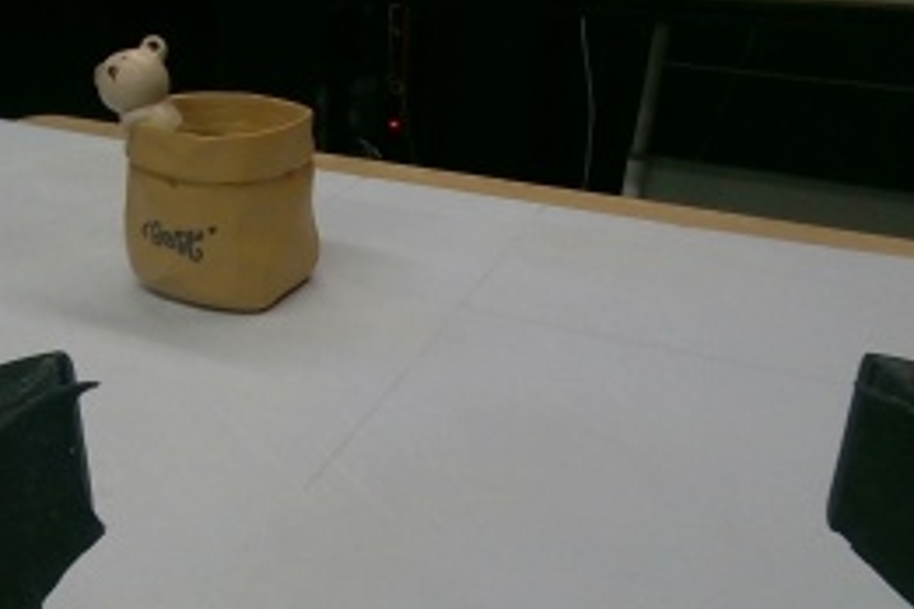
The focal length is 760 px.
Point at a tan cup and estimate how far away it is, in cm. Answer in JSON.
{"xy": [222, 232], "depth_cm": 30.6}
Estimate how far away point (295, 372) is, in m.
0.29
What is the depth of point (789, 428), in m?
0.26
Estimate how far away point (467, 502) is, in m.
0.23
